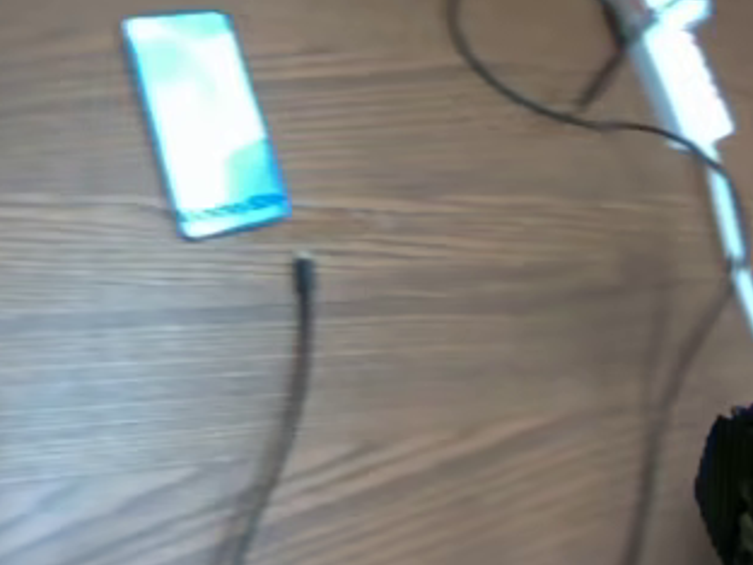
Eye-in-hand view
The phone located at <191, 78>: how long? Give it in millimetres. 154
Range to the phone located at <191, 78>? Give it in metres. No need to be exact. 0.53
